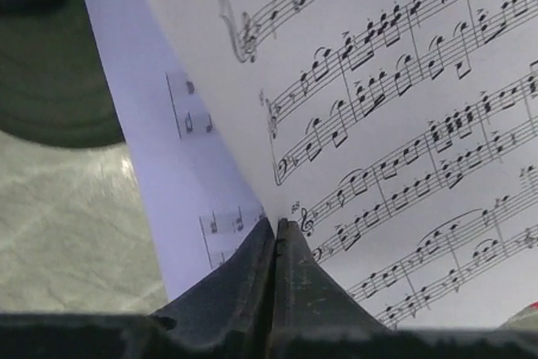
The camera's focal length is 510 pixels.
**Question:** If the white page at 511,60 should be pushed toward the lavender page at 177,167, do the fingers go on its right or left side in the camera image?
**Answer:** Right

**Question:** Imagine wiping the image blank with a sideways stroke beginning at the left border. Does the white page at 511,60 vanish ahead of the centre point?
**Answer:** No

